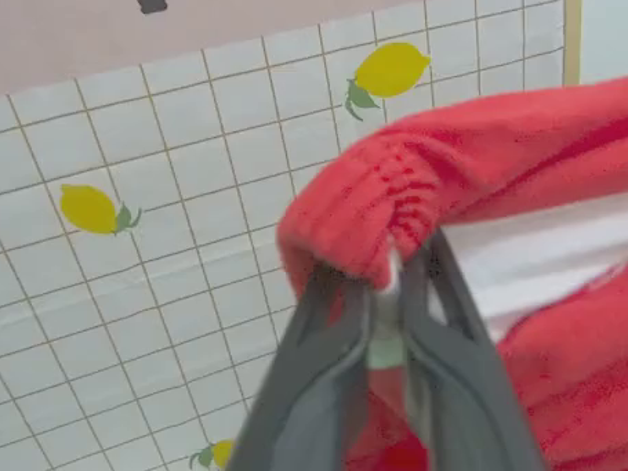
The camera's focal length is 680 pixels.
In camera coordinates, point (x=233, y=82) has a depth of 56.7 cm.
In camera coordinates, point (x=162, y=318) has a depth of 66.1 cm.
In camera coordinates, point (x=458, y=47) has a depth of 61.5 cm.
In camera coordinates, point (x=141, y=224) has a depth of 60.5 cm.
In camera coordinates, point (x=279, y=39) has a depth of 56.1 cm.
In camera coordinates, point (x=153, y=428) has a depth of 72.7 cm.
The distance from the camera to point (x=307, y=65) is 57.9 cm.
